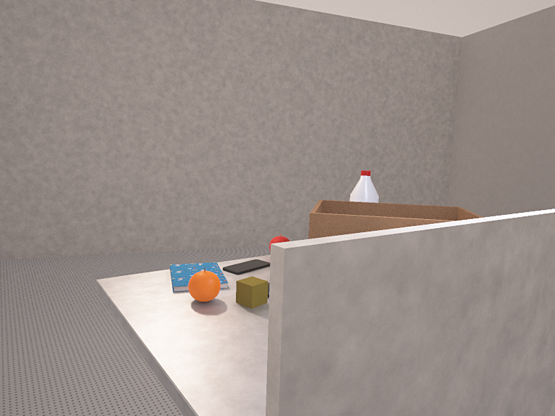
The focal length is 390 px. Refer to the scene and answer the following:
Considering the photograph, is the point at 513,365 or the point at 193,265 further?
the point at 193,265

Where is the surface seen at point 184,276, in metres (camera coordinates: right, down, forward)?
(-0.251, 0.187, 1.062)

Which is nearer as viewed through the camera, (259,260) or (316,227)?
(316,227)

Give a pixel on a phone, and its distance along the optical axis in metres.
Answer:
(246, 266), 1.203 metres

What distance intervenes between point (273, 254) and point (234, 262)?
959mm

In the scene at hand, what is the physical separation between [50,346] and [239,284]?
155.3cm

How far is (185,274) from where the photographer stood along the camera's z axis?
3.546ft

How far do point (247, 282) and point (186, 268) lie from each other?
0.298 meters

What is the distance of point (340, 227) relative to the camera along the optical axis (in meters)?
0.888

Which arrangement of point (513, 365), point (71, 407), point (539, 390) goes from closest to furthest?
point (513, 365), point (539, 390), point (71, 407)

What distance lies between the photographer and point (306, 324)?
34.9 centimetres

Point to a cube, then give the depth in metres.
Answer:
(252,292), 0.889 metres

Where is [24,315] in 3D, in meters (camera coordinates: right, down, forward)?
(-1.480, 0.631, 2.295)

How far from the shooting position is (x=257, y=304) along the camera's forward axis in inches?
35.73

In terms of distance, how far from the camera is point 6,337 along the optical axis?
2028 mm

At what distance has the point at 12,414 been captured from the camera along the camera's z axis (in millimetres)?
1439

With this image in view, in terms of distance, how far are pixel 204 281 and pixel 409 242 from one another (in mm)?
585

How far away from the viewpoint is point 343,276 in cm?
36.9

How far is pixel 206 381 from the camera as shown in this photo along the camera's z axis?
1.973 ft
